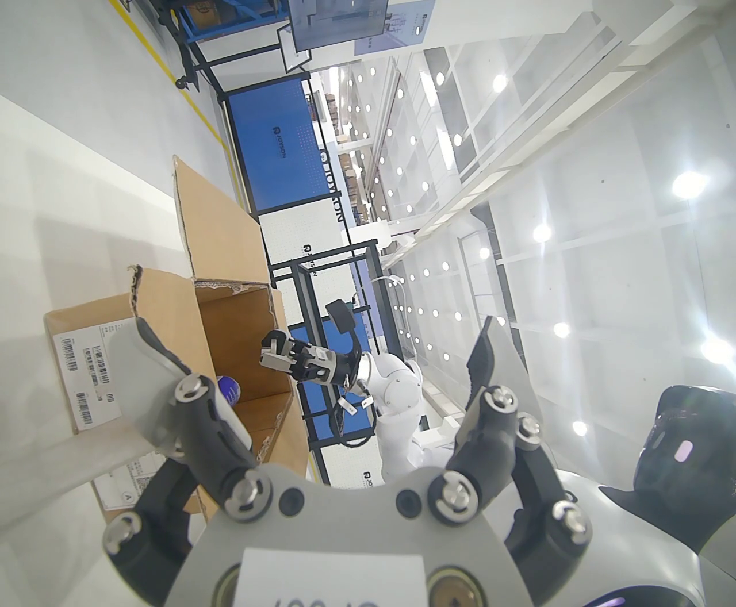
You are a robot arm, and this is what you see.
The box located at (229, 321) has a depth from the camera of 55.9 cm.
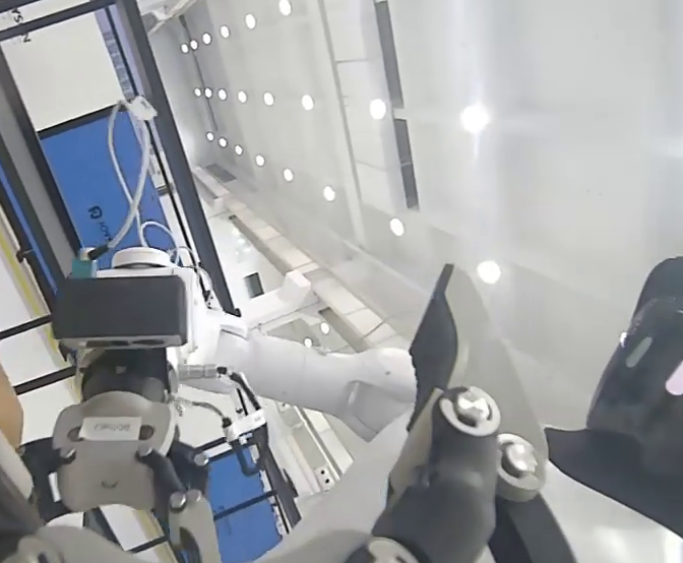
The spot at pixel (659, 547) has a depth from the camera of 49.2 cm.
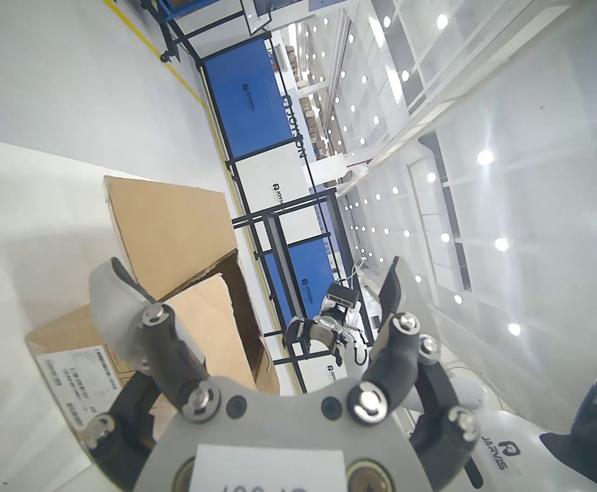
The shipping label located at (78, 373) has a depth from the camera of 21.5 cm.
